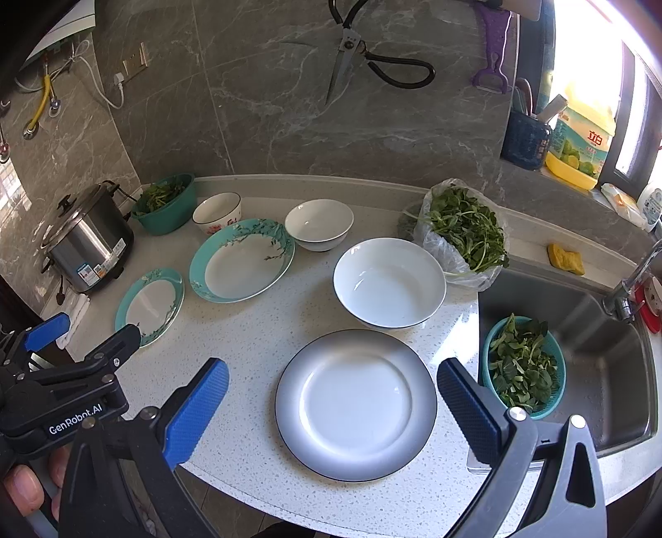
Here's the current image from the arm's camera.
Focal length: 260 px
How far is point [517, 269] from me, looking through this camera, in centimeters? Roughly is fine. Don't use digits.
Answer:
Forty-two centimetres.
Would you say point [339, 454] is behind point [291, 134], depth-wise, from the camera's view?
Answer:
No.
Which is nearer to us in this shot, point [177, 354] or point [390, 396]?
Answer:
Point [390, 396].
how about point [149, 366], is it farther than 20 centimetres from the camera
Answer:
Yes.
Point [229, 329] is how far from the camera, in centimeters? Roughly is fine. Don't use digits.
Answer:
Thirty-six centimetres.
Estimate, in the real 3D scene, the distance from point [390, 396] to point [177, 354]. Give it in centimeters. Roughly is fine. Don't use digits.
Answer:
Thirty-two centimetres.
